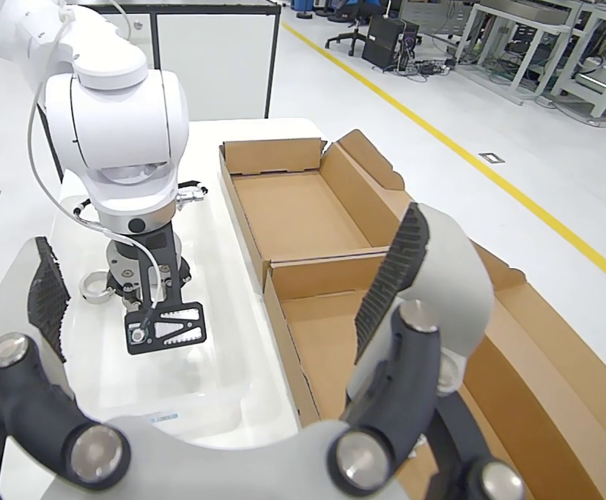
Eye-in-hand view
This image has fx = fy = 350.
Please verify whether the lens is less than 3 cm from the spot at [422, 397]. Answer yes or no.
No
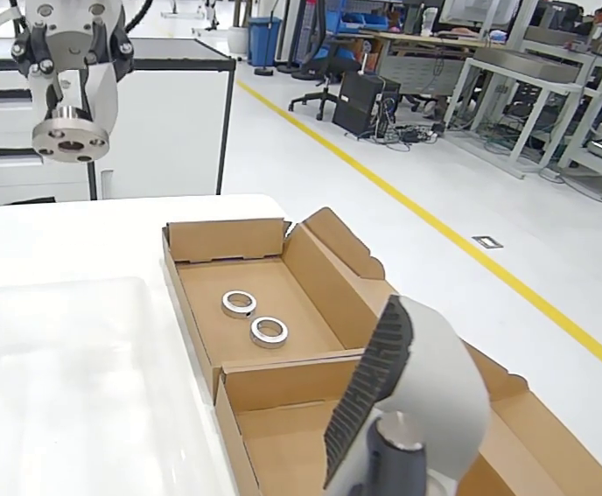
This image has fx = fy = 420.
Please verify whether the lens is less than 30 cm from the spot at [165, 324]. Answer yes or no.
No
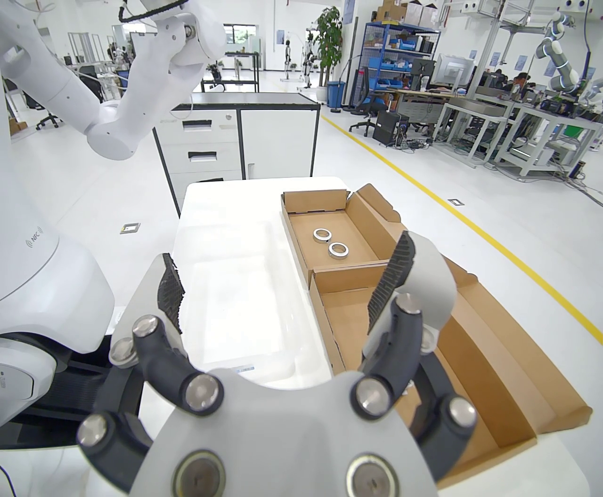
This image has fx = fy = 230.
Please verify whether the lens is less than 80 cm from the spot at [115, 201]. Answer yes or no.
No
